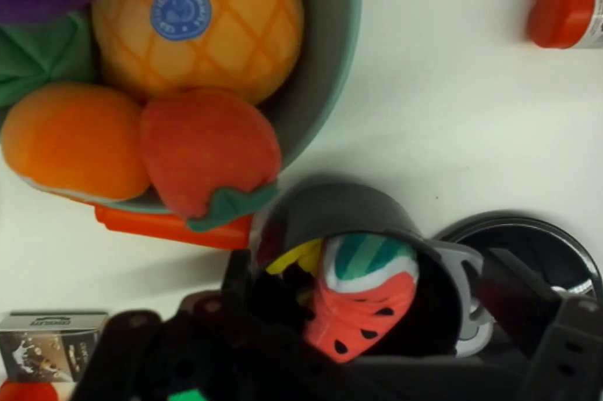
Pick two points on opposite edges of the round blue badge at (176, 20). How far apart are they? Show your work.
True span: about 2.3 cm
Edge pixels: (150, 20), (210, 20)
Span in the image = 210 - 150 = 60 px
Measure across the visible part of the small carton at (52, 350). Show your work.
True span: about 5.3 cm
Edge pixels: (52, 311), (52, 382)
Span in the image = 382 - 311 = 71 px
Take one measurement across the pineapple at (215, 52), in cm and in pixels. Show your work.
True span: about 8.5 cm
Edge pixels: (100, 52), (300, 52)
Span in the image = 300 - 100 = 200 px
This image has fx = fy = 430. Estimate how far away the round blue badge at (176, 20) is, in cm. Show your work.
Depth = focal length * true span / span in the image = 430 * 2.3 / 60 = 16.5 cm
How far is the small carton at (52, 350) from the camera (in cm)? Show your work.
Depth = focal length * true span / span in the image = 430 * 5.3 / 71 = 32.1 cm
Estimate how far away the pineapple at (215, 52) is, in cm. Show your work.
Depth = focal length * true span / span in the image = 430 * 8.5 / 200 = 18.3 cm
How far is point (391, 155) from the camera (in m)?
0.271
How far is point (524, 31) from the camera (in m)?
0.243
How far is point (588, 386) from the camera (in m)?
0.080
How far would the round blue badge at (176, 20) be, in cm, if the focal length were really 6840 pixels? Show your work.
Depth = focal length * true span / span in the image = 6840 * 2.3 / 60 = 262.2 cm
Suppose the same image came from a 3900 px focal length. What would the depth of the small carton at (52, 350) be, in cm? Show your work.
Depth = focal length * true span / span in the image = 3900 * 5.3 / 71 = 291.1 cm
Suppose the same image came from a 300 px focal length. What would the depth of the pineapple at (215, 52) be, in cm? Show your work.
Depth = focal length * true span / span in the image = 300 * 8.5 / 200 = 12.8 cm
